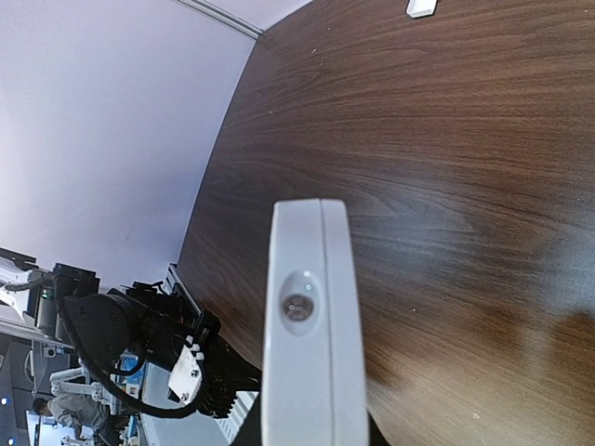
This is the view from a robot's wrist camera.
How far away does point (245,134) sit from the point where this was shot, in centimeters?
63.0 centimeters.
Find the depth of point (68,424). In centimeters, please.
221.0 centimeters.
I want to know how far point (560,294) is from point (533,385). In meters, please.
0.064 meters.
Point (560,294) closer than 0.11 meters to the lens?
No.
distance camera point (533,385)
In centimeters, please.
15.1 centimeters.
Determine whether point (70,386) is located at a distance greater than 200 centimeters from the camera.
No.
